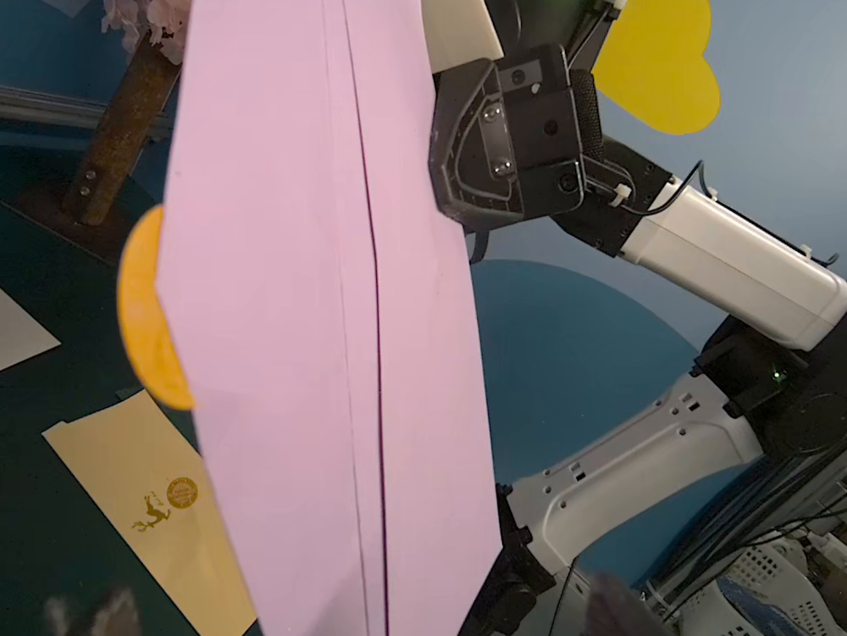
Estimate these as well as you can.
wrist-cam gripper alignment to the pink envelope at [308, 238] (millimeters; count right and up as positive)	(-9, +48)
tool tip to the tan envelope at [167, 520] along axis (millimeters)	264
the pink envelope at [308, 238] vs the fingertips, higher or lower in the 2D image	higher
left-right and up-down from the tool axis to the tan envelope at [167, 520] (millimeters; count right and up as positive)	(-158, -294)
